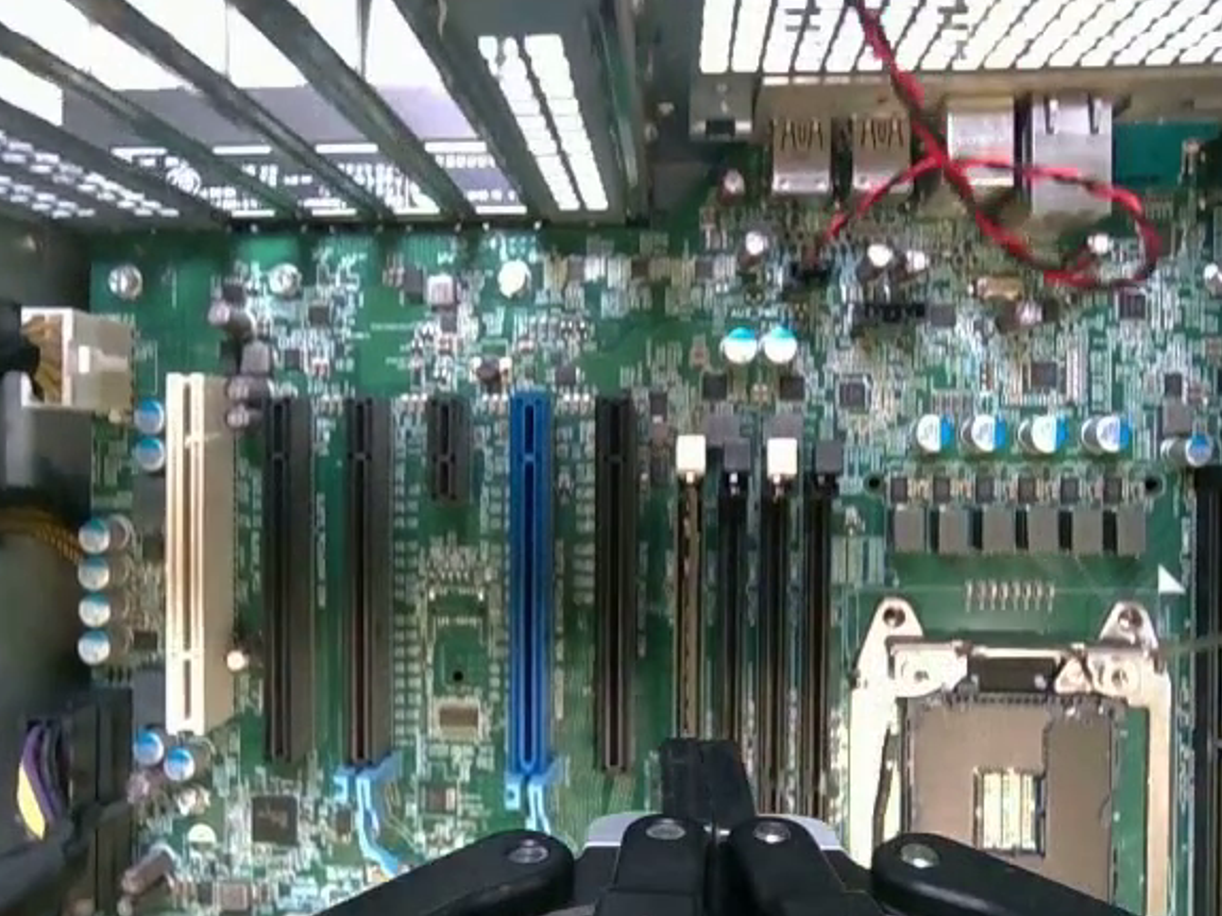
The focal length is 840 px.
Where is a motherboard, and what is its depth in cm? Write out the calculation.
Pixel: (477, 513)
Edge pixels: (99, 546), (1191, 525)
Span in pixels = sqrt((1191 - 99)^2 + (546 - 525)^2) = 1092 px
Physical span: about 26.8 cm
Depth = focal length * physical span / span in pixels = 840 * 26.8 / 1092 = 20.6 cm
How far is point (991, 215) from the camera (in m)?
0.20
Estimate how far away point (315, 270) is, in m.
0.21
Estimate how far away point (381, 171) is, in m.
0.17
